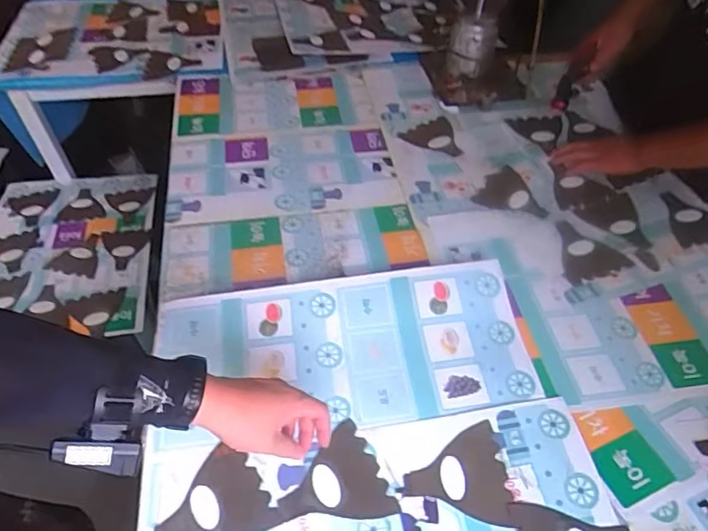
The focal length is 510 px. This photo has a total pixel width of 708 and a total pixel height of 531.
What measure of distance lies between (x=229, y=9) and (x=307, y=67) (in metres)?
0.44

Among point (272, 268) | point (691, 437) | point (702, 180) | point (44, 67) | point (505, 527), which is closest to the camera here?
point (505, 527)

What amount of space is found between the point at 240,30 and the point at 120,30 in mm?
309

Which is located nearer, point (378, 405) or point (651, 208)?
point (378, 405)

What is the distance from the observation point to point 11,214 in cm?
126.8

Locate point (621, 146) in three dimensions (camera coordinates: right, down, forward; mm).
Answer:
(486, -216, 929)

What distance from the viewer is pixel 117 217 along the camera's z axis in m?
1.28

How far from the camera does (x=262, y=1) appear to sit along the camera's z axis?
1.42 meters

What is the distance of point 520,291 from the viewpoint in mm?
793

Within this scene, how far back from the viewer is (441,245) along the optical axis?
85.7 cm

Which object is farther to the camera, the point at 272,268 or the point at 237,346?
the point at 272,268

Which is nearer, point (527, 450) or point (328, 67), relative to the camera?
point (527, 450)

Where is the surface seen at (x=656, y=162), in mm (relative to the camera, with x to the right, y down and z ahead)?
(514, -176, 870)

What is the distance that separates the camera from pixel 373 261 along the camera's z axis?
2.715 ft

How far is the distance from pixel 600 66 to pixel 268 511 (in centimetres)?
93.8

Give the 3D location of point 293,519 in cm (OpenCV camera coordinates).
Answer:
(-6.9, 29.0, 58.3)

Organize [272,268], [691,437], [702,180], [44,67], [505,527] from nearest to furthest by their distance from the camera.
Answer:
[505,527]
[691,437]
[272,268]
[702,180]
[44,67]

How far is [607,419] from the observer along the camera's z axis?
2.177 ft

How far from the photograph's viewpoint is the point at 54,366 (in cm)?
39.1

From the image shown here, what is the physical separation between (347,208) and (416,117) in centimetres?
32.6

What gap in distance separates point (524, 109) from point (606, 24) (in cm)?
20.9

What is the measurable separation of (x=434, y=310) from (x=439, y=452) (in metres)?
0.21

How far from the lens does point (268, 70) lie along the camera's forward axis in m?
1.23
